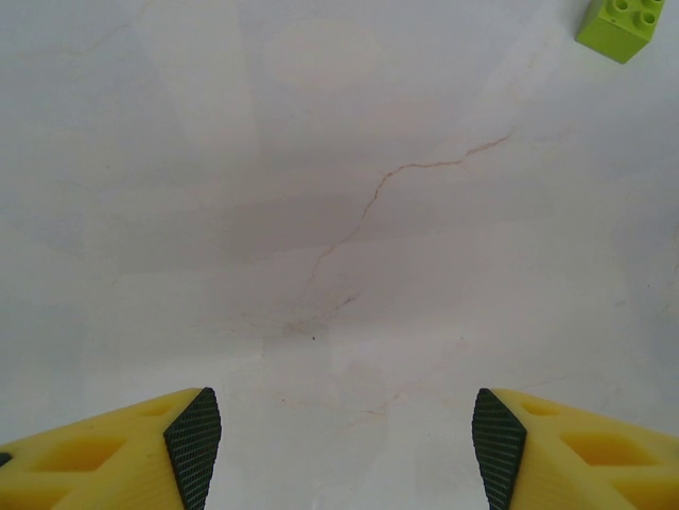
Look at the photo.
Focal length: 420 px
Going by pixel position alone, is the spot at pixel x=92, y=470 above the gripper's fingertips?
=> No.
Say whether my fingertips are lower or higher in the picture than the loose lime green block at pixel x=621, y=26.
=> The fingertips are lower in the picture.
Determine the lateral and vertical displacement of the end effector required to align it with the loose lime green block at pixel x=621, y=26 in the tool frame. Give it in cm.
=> Move the gripper 14.6 centimetres right and 8.6 centimetres up.
